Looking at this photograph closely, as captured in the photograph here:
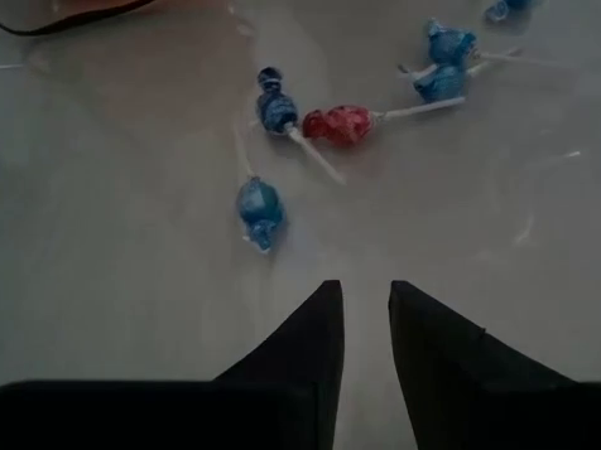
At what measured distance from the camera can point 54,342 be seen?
177 mm

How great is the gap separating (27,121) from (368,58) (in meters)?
0.217

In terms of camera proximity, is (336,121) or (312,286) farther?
(336,121)

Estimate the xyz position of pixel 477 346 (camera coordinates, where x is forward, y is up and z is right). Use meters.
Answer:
(0.067, -0.020, 0.030)

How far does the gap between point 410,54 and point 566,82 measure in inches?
3.41

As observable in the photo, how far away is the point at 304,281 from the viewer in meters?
0.171

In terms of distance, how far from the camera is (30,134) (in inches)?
10.28

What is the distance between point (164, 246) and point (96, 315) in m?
0.040

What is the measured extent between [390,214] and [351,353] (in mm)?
64

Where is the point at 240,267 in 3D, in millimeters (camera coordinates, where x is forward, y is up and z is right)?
(180, -19, -26)

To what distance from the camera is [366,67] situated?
242 millimetres

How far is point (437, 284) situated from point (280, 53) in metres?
0.183

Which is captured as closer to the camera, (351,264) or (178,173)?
(351,264)

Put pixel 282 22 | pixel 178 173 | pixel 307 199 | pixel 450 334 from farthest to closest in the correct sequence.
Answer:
pixel 282 22, pixel 178 173, pixel 307 199, pixel 450 334

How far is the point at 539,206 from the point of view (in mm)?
170

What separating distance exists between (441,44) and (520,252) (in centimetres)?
12.8

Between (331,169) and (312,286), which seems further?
(331,169)

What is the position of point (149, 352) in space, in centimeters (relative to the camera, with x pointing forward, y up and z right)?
(16.6, -5.0, -5.9)

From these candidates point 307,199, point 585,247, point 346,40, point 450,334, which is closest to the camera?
point 450,334

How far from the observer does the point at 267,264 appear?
179 mm

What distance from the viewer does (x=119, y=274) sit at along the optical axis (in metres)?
0.190

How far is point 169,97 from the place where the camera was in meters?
0.258

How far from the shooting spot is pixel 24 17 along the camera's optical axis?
0.352m
